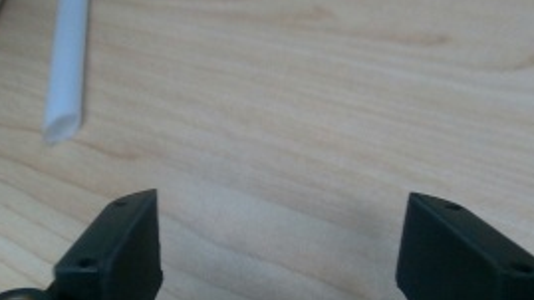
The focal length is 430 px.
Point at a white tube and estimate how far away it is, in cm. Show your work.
Location: (66, 50)
Edges: (53, 52), (86, 56)
Span in the image = sqrt((86 - 53)^2 + (56 - 52)^2) = 33 px
Real span: about 1.2 cm
Depth = focal length * real span / span in the image = 430 * 1.2 / 33 = 15.6 cm
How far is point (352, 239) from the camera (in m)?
0.127
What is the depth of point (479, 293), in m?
0.070
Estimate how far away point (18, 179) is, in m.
0.145
